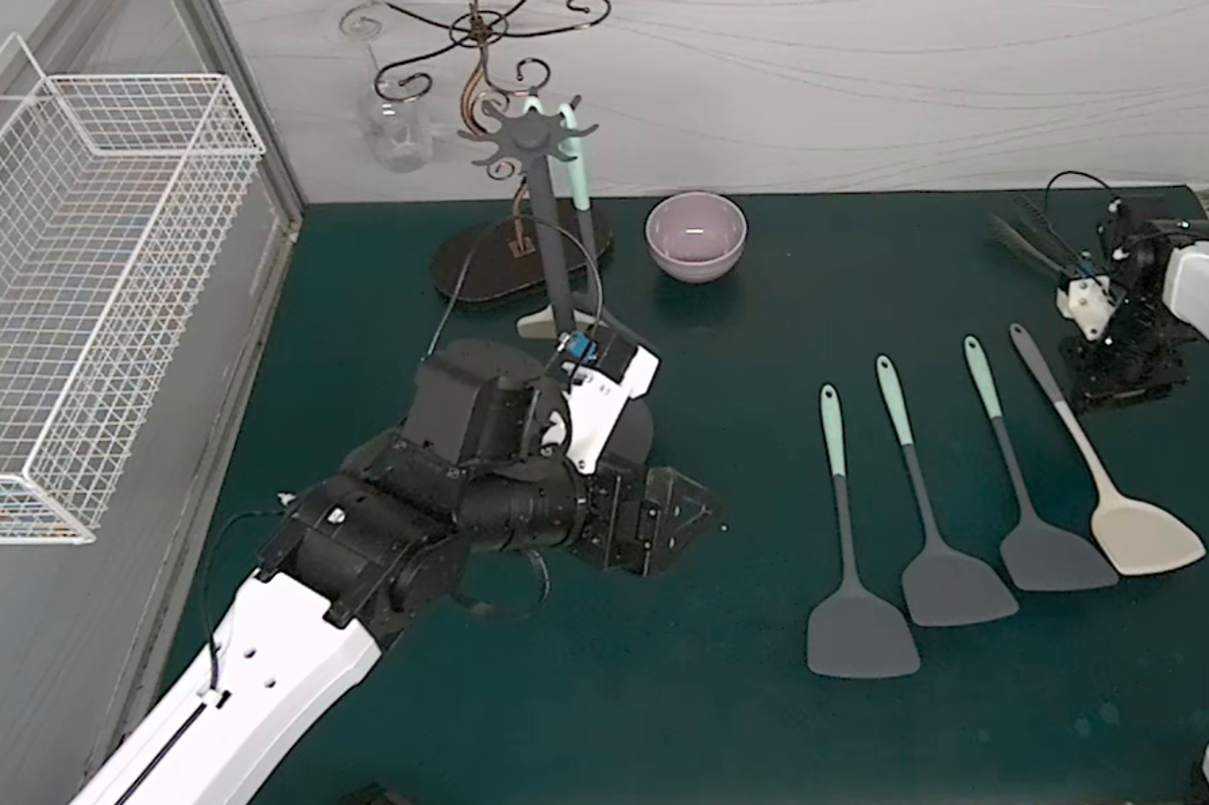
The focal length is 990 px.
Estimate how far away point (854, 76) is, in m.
1.189
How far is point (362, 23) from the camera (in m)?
0.936
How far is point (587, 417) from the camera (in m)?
0.636
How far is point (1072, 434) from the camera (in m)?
1.019
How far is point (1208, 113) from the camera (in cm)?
117.2
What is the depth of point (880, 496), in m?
0.975
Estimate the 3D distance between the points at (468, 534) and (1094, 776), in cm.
60.5
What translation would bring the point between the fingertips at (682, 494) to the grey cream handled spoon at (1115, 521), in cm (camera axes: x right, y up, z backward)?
40.8, -7.6, -24.6
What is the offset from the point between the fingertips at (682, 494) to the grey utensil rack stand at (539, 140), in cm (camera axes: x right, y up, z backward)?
-10.4, 25.6, -0.8
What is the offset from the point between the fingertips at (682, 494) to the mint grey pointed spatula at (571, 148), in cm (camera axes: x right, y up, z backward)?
-8.7, 25.5, -4.6
